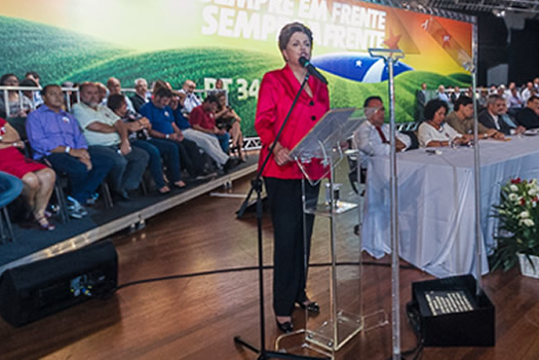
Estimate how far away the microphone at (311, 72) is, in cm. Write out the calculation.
Opposite edges: (302, 56), (327, 85)
True size across the line of sight ≈ 13.2 cm
Size in the image = sqrt((327 - 302)^2 + (85 - 56)^2) = 38 px
Focal length ≈ 500 px
Distance from the camera = focal length * true size / size in the image = 500 * 13.2 / 38 = 173.7 cm
